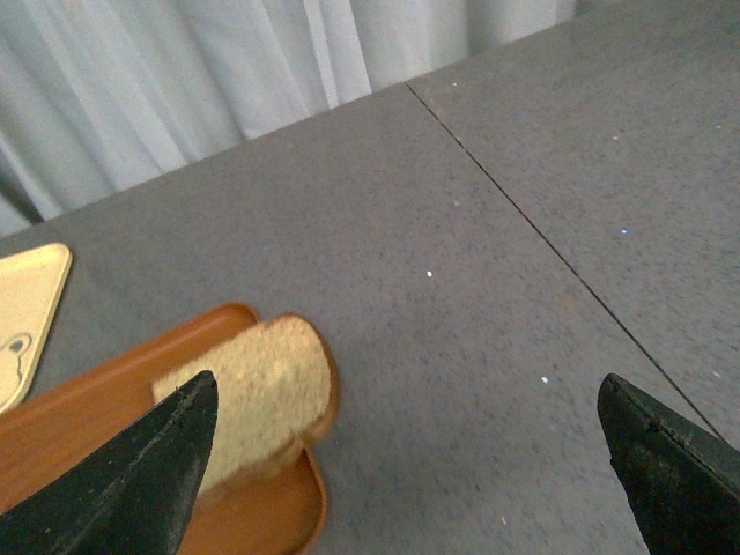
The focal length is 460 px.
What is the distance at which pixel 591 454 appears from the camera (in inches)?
11.13

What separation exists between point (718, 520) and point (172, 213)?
1.842 feet

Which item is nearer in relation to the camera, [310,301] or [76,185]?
[310,301]

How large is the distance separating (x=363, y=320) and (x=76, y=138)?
1.430 ft

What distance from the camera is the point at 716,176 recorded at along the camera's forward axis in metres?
0.40

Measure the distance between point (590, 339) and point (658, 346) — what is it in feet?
0.14

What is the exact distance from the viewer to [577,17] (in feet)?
2.08

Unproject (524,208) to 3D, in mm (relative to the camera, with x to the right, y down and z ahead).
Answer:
(142, -69, 425)

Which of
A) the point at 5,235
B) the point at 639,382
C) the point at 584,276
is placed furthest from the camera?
the point at 5,235

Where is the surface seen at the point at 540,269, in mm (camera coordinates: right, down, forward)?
(140, -11, 378)

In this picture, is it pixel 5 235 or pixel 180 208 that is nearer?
pixel 180 208

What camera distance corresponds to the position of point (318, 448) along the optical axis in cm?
32.4

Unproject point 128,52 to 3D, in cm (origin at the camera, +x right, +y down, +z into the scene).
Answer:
(-26.2, -25.0, 49.5)

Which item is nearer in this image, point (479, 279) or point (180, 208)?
point (479, 279)

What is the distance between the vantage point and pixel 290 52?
536 millimetres

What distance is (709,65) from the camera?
0.50 metres

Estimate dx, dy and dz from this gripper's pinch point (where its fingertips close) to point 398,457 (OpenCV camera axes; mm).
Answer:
(11, 94, 207)

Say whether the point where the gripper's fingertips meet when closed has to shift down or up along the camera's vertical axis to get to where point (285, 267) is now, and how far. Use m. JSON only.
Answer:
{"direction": "up", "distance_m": 0.037}

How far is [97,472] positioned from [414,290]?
0.33 m

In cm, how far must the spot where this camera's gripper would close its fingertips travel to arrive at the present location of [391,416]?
23.8

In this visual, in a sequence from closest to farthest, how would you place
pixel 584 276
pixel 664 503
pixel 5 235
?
1. pixel 664 503
2. pixel 584 276
3. pixel 5 235

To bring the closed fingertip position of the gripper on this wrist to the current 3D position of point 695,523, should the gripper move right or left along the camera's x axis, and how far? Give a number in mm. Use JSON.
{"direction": "right", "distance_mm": 44}

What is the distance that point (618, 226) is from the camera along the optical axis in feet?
1.28

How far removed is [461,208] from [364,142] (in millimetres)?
171

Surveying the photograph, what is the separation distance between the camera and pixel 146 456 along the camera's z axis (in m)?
0.07

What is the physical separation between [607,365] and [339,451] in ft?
0.64

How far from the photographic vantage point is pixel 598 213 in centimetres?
40.4
